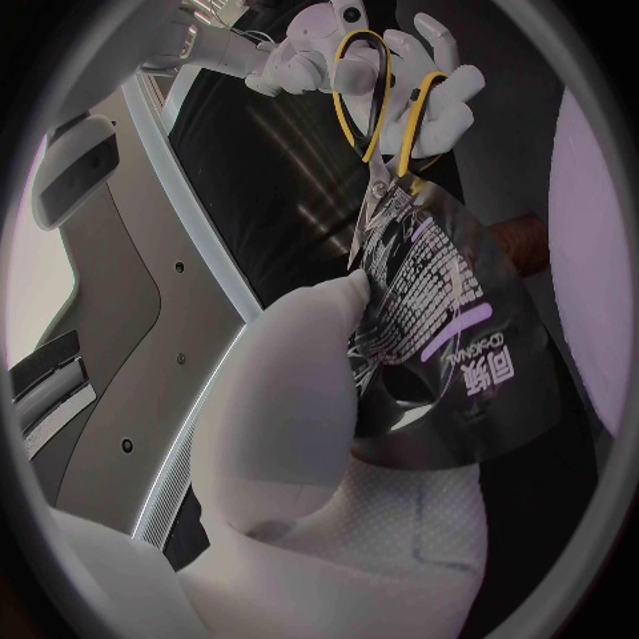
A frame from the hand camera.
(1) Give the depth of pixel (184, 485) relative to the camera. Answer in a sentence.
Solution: The distance between the lens and pixel (184, 485) is 78 centimetres.
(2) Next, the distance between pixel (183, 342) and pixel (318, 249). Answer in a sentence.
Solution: The distance of pixel (183, 342) from pixel (318, 249) is about 110 centimetres.
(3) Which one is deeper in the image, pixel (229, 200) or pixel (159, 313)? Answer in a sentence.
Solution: Comparing how far pixel (159, 313) and pixel (229, 200) are from the camera, the farther is pixel (229, 200).
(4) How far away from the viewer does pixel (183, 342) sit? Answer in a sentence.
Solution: In this image, the depth of pixel (183, 342) is roughly 104 centimetres.
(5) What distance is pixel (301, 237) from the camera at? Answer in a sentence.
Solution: The camera depth at pixel (301, 237) is 120 centimetres.
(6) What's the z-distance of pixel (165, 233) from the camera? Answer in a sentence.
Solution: Relative to the camera, pixel (165, 233) sits at a depth of 96 centimetres.
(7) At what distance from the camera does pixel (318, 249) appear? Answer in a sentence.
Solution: Pixel (318, 249) is at a depth of 122 centimetres.
